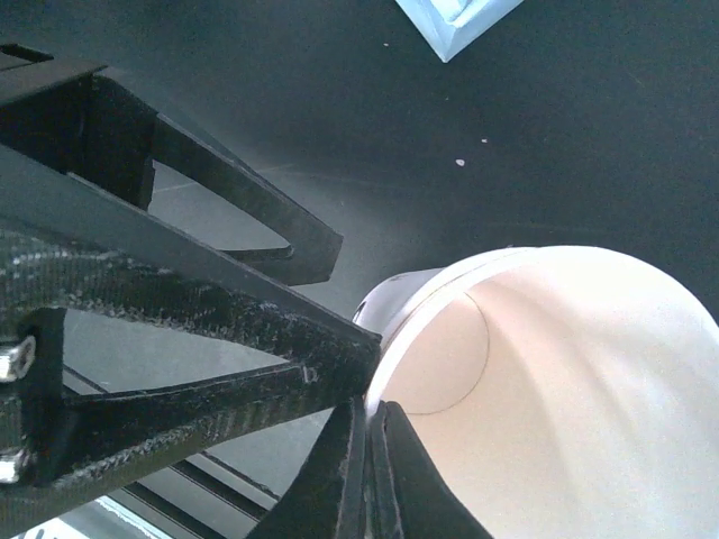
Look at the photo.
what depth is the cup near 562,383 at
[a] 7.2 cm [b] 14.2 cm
b
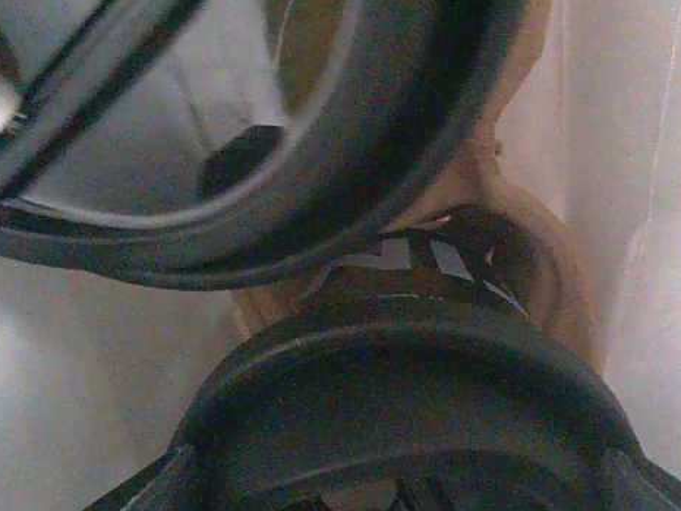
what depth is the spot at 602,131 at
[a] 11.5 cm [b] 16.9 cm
b
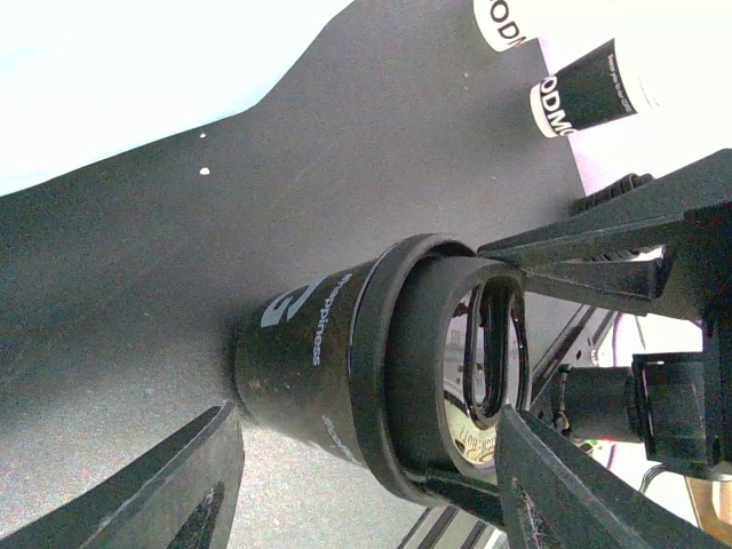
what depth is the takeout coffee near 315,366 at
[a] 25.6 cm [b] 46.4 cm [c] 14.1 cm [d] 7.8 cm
c
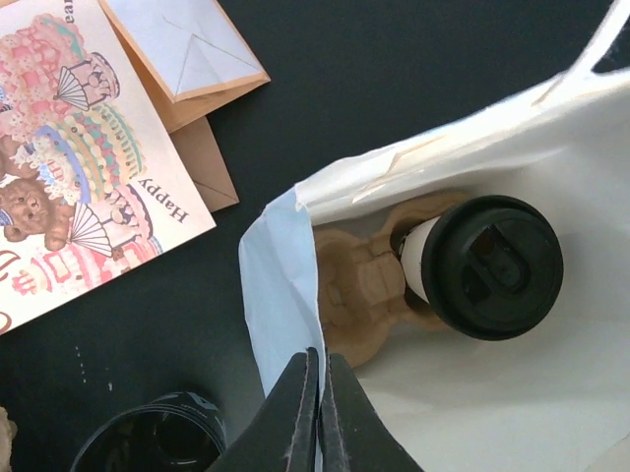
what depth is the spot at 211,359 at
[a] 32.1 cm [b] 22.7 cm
a
